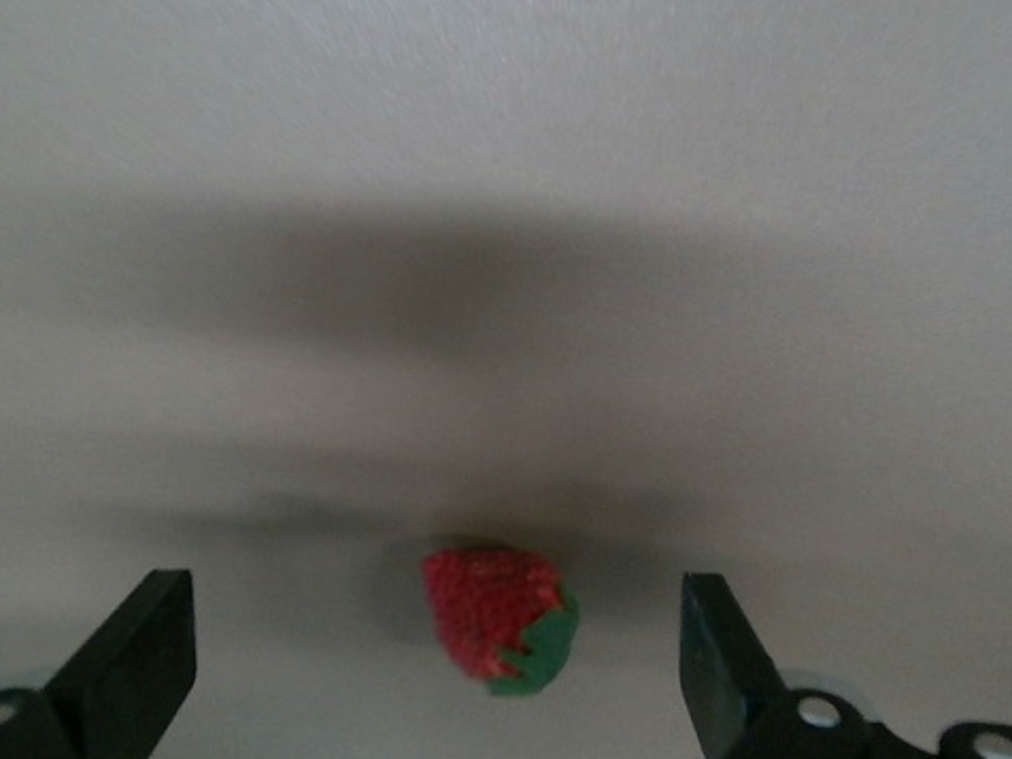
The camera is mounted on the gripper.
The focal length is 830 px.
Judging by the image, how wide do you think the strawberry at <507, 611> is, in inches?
about 1.3 in

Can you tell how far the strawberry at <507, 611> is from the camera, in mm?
about 183 mm

